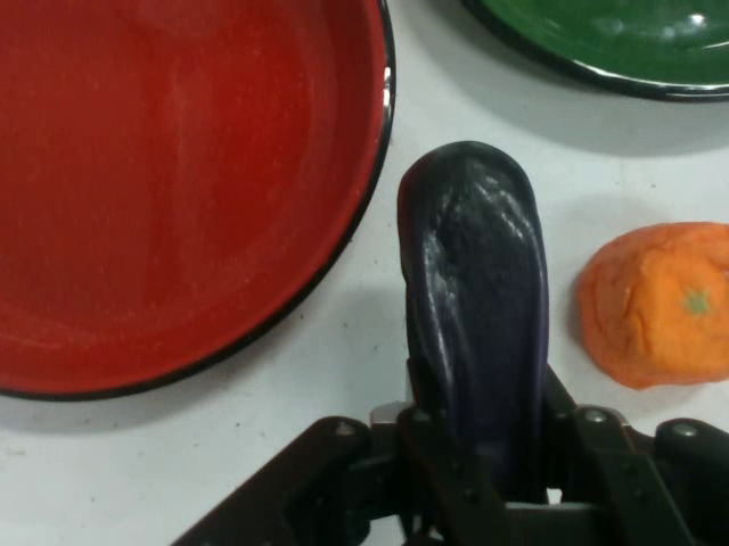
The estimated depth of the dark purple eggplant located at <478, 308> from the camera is 6.3 inches.
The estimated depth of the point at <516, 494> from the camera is 6.1 inches.
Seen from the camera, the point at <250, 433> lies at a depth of 10.5 inches.
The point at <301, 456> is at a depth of 4.8 inches.
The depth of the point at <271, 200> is 10.9 inches.
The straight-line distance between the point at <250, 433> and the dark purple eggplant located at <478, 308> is 5.5 inches.
